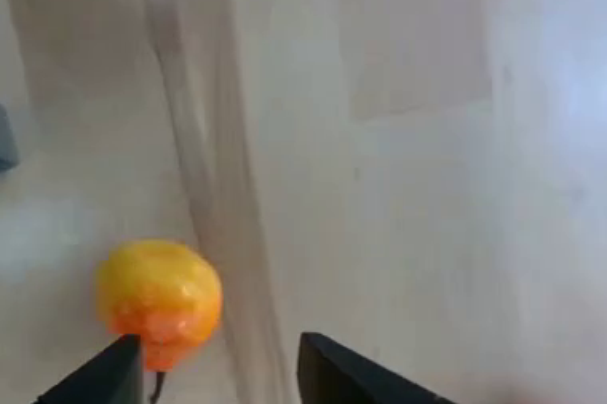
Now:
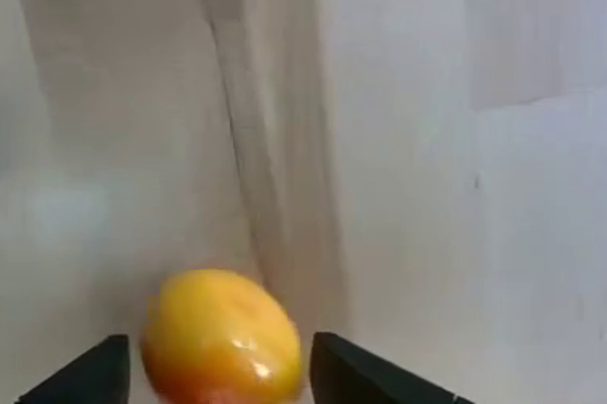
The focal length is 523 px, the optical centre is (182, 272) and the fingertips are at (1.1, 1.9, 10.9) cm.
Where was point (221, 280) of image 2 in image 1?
[168, 240]
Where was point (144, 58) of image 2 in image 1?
[109, 80]
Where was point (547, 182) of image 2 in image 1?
[409, 176]
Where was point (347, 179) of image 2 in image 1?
[262, 173]
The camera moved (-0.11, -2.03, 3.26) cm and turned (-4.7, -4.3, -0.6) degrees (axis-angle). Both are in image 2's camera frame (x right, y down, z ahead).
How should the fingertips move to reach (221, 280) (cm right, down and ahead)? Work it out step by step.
In image 1: (168, 240)
Lens distortion: small
Corrected for the turn = (168, 240) rotated by (4.7, 4.3, 0.6) degrees = (208, 197)
Disparity in y = 197 - 280 = -83 px
Pixels from centre = 197 - 272 = -75 px
Depth = (focal length * move down - pixels from centre * move ahead) / disparity = (523 * (-2.03) - (-75) * 3.26) / (-83) = (-1061.69 - (-244.5)) / (-83) = -817.19 / (-83) = 9.8 cm
Right of the camera = (x - centre x) * depth / focal length = (221 - 182) * 9.8 / 523 = 0.7 cm
Down from the camera = (y - centre y) * depth / focal length = (280 - 272) * 9.8 / 523 = 0.1 cm
Offset = (right, down, depth) - fingertips = (0.7, 0.1, 9.8) - (1.1, 1.9, 10.9) = (-0.4, -1.8, -1.1) cm
Between the fingers? no
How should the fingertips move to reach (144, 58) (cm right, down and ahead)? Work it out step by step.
In image 1: (109, 80)
Lens distortion: small
Corrected for the turn = (109, 80) rotated by (4.7, 4.3, 0.6) degrees = (149, 31)
Disparity in y = 31 - 58 = -27 px
Pixels from centre = 31 - 272 = -241 px
Depth = (focal length * move down - pixels from centre * move ahead) / disparity = (523 * (-2.03) - (-241) * 3.26) / (-27) = (-1061.69 - (-785.66)) / (-27) = -276.03 / (-27) = 10.2 cm
Right of the camera = (x - centre x) * depth / focal length = (144 - 182) * 10.2 / 523 = -0.7 cm
Down from the camera = (y - centre y) * depth / focal length = (58 - 272) * 10.2 / 523 = -4.2 cm
Offset = (right, down, depth) - fingertips = (-0.7, -4.2, 10.2) - (1.1, 1.9, 10.9) = (-1.8, -6.1, -0.7) cm
Between the fingers? no
